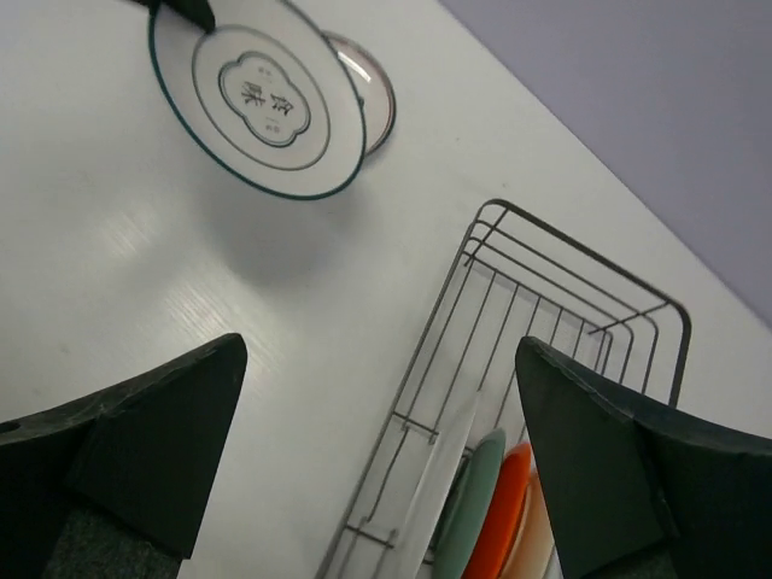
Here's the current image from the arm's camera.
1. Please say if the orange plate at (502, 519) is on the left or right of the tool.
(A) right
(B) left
A
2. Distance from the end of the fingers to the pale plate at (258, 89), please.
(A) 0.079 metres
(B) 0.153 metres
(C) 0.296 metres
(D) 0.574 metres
C
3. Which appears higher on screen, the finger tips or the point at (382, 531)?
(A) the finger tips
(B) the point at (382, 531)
A
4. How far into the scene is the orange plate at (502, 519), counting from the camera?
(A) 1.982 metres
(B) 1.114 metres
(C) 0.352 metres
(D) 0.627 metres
C
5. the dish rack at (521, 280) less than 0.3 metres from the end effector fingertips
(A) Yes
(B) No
B
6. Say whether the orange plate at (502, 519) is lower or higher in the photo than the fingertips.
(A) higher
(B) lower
B
